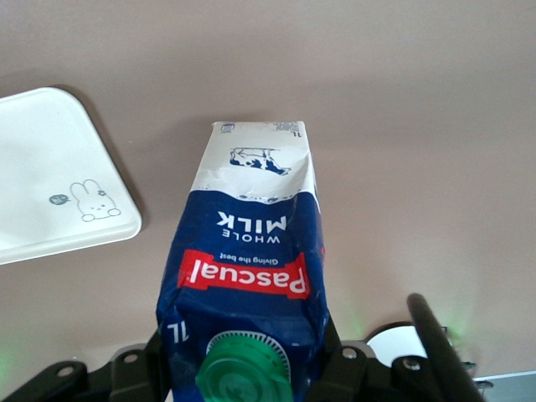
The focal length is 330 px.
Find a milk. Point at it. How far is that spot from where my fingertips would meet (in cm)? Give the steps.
Where the fingertips would meet: at (248, 320), depth ≈ 16.4 cm
Milk: at (250, 243), depth ≈ 15.1 cm
Forward = object depth - fingertip depth = 15.1 - 16.4 = -1.3 cm
Right of the fingertips ≈ 0.2 cm
Down from the fingertips ≈ -4.1 cm
Total distance = √(forward² + right² + down²) = √((-1.3)² + 0.2² + (-4.1)²) = 4.3 cm
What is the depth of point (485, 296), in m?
0.563
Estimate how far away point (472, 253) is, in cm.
50.9
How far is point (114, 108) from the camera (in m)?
0.382
